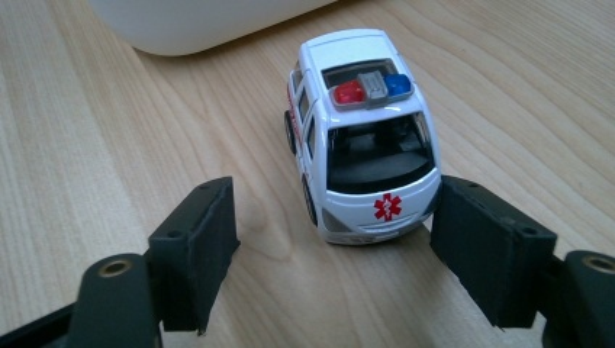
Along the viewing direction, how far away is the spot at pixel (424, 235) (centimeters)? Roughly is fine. I'd estimate 11 centimeters.
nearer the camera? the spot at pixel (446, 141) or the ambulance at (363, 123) The closer one is the ambulance at (363, 123).
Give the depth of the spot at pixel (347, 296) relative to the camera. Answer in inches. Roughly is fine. Somewhere near 4 inches.
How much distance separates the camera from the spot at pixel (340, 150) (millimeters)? Somewhere near 77 millimeters.
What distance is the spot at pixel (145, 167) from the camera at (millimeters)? Estimated at 117 millimeters.
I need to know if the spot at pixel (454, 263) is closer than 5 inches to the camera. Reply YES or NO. YES
